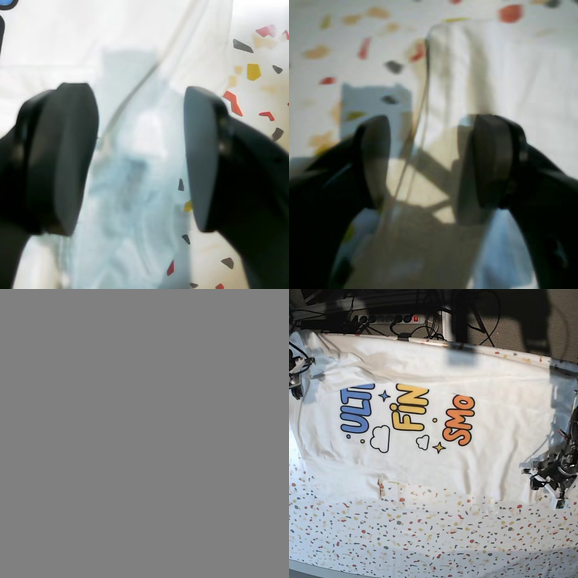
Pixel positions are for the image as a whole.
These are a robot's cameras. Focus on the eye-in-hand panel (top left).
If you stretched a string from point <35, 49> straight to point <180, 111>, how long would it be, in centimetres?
Roughly 10.7 centimetres in a straight line.
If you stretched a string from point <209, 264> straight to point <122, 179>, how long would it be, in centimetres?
Roughly 8.9 centimetres in a straight line.
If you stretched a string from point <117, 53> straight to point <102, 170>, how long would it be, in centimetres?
Roughly 8.1 centimetres in a straight line.
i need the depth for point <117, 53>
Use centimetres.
That's 22.8 centimetres.
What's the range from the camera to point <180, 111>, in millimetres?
Maybe 240 millimetres.
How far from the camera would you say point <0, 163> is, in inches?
It's about 3.2 inches away.
